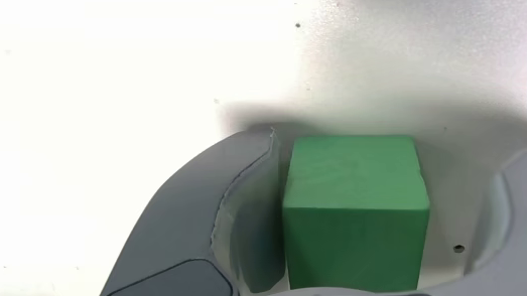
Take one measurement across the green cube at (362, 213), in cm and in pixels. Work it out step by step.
Actual span ~ 3.7 cm
Endpoints: (283, 213), (428, 213)
Span in the image = 428 - 283 = 145 px
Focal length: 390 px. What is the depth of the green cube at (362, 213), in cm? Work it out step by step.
Distance = focal length * actual span / span in the image = 390 * 3.7 / 145 = 10.0 cm
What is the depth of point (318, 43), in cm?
12.0
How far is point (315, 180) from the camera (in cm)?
11.3
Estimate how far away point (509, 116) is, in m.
0.123
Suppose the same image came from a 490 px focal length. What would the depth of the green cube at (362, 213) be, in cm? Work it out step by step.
Distance = focal length * actual span / span in the image = 490 * 3.7 / 145 = 12.5 cm
